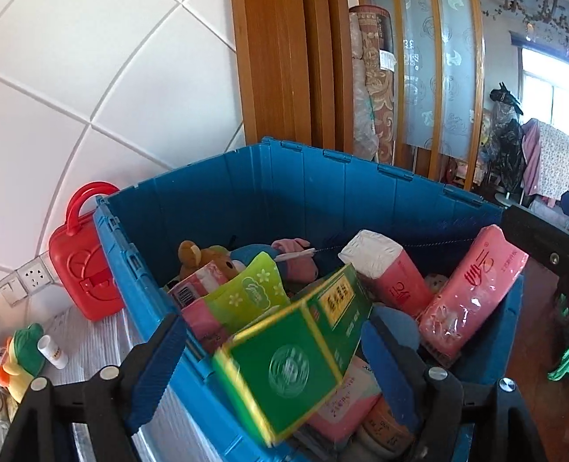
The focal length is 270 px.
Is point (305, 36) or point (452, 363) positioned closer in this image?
point (452, 363)

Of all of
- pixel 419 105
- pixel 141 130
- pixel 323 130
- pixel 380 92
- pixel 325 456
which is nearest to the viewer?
pixel 325 456

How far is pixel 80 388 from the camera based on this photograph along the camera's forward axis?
0.181ft

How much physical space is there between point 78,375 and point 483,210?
78.5cm

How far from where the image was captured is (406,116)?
127.2 cm

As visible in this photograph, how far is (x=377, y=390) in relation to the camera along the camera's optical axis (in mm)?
181

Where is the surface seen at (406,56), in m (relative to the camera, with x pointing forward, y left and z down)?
(1.070, -0.632, -0.897)

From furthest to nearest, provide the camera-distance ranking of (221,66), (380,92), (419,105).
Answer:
(419,105) → (380,92) → (221,66)

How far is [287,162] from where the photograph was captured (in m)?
0.555

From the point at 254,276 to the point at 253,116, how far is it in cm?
60.2

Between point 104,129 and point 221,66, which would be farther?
point 221,66

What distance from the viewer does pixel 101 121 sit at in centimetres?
50.3

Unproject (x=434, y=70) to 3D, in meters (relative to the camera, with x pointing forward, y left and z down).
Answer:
(1.026, -0.759, -0.814)

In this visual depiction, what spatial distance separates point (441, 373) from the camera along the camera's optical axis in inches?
2.70

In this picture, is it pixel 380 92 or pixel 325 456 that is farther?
pixel 380 92

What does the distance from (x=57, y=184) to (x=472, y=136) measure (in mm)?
1594

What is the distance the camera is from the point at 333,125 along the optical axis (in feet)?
3.020

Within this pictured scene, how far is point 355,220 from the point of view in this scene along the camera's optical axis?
47.8cm

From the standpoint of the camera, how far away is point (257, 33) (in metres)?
0.598

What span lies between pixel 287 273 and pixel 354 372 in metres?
0.331

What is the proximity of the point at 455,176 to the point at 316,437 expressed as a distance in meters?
3.353

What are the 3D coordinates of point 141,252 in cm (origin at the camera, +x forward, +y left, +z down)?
(47.3, 27.7, 4.0)

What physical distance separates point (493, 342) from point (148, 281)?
11.12 inches
